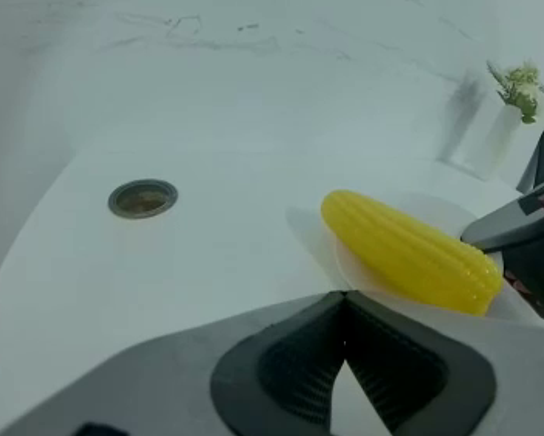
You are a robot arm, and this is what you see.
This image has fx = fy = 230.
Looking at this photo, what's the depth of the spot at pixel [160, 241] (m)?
around 0.206 m
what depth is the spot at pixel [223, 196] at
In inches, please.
around 10.6 in
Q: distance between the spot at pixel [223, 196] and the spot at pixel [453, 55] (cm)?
around 55.1 cm
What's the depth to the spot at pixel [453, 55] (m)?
around 0.330 m
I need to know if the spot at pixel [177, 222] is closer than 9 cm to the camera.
nope
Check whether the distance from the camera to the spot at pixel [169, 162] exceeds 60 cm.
nope
